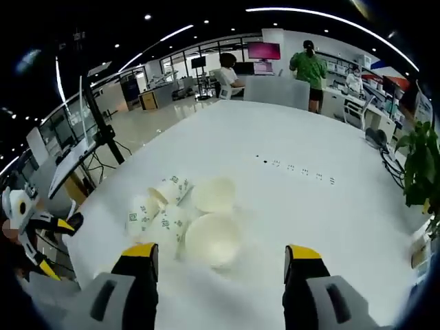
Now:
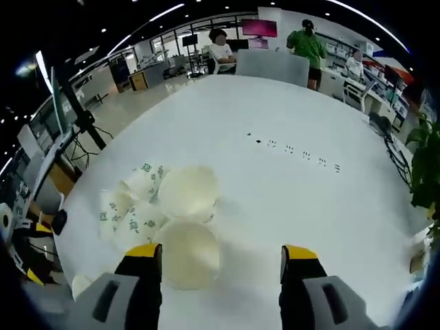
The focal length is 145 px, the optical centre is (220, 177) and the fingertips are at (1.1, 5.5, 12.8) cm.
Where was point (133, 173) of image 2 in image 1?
[163, 183]
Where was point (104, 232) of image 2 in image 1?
[132, 231]
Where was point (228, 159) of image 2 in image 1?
[240, 176]
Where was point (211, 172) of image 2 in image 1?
[230, 181]
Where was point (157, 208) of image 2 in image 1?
[184, 211]
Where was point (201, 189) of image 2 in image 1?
[224, 194]
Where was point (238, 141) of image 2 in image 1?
[248, 161]
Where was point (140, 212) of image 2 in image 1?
[170, 213]
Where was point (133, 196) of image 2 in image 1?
[164, 201]
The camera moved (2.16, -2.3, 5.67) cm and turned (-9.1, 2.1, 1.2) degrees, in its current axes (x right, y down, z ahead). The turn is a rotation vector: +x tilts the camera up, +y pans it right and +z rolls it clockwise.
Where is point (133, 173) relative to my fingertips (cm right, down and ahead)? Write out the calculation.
Same point in image 1: (163, 183)
Lens distortion: too large to triangulate
Estimated depth ≈ 21.2 cm
Right of the camera ≈ -14.6 cm
Down from the camera ≈ -0.6 cm
From the fingertips = (right, down, depth) - fingertips = (-14.6, -0.6, 21.2) - (1.1, 5.5, 12.8) = (-15.7, -6.1, 8.4) cm
Between the fingers? no
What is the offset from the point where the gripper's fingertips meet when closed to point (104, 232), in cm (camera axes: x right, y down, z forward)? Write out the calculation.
Same point in image 1: (132, 231)
Lens distortion: too large to triangulate
Estimated depth ≈ 16.6 cm
Right of the camera ≈ -19.0 cm
Down from the camera ≈ 9.1 cm
From the fingertips = (right, down, depth) - fingertips = (-19.0, 9.1, 16.6) - (1.1, 5.5, 12.8) = (-20.1, 3.6, 3.8) cm
Between the fingers? no
